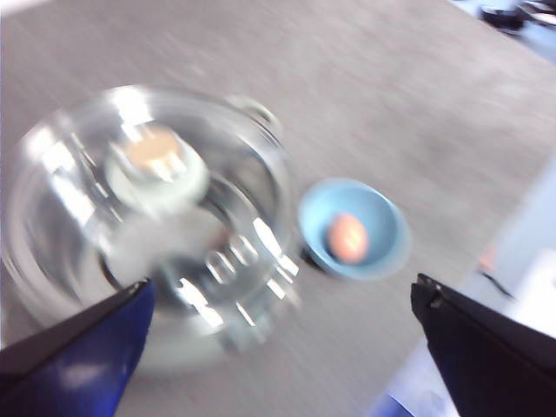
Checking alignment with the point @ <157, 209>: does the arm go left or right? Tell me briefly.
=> Left!
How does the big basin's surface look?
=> Shiny and metallic
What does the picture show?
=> A blurry view of a large silver basin with objects in it, beside a small blue dish holding a pinkish-orange item, with dark gripper fingers at the bottom.
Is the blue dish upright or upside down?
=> Upright
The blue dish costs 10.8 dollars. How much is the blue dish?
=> The blue dish costs 10.8 dollars.
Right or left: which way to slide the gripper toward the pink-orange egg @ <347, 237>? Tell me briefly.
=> Right, as far as I can tell.
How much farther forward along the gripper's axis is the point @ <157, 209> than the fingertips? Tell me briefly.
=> I'd say 16.9 cm.
